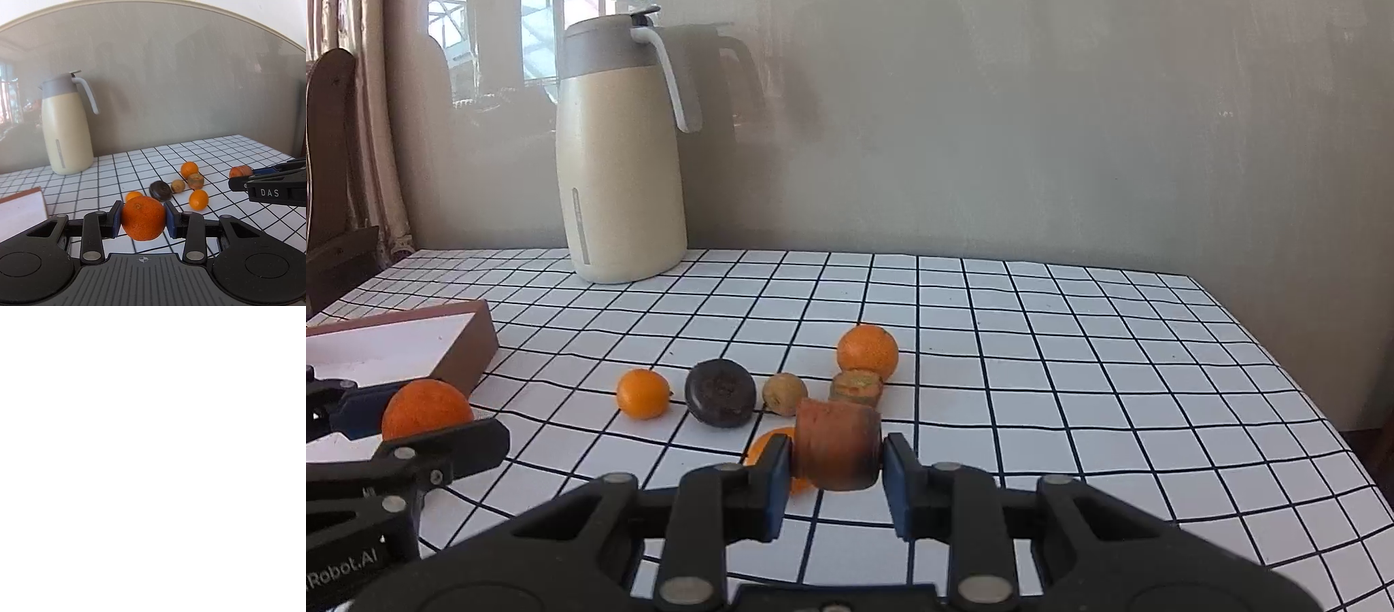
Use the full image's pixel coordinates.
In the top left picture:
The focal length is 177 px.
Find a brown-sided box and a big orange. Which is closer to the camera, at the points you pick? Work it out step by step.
Brown-sided box: pixel (0, 216), depth ≈ 26.5 cm
Big orange: pixel (143, 217), depth ≈ 12.1 cm
Comparison: 12.1 < 26.5
Closer: big orange
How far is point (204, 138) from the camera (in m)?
0.669
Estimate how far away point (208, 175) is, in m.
0.394
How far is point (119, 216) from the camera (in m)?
0.124
